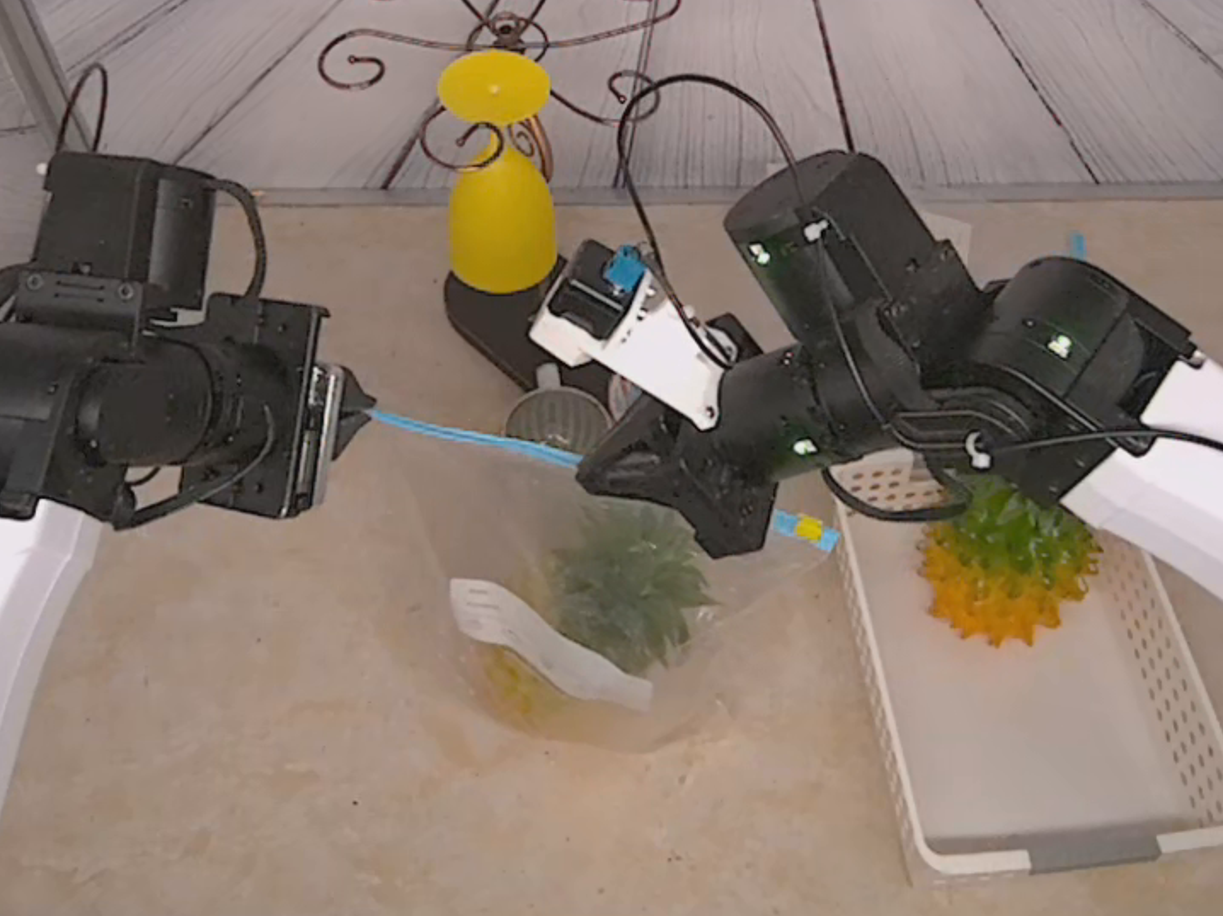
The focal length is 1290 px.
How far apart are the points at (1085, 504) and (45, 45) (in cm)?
99.2
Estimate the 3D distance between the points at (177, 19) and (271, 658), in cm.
55.4
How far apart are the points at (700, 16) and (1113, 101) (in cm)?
40.1
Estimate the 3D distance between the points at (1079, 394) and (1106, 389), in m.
0.010
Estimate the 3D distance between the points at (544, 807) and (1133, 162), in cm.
81.9
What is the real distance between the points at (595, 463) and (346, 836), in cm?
40.4
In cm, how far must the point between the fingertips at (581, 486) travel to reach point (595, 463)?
2.6
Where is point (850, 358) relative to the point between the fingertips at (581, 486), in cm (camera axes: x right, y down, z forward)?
11.1, -7.2, -14.6
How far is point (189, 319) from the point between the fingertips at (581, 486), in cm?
20.8
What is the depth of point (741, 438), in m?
0.564
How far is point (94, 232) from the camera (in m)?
0.500
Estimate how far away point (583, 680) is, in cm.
75.1
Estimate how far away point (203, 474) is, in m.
0.615
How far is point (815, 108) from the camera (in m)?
1.202
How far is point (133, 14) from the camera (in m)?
1.117
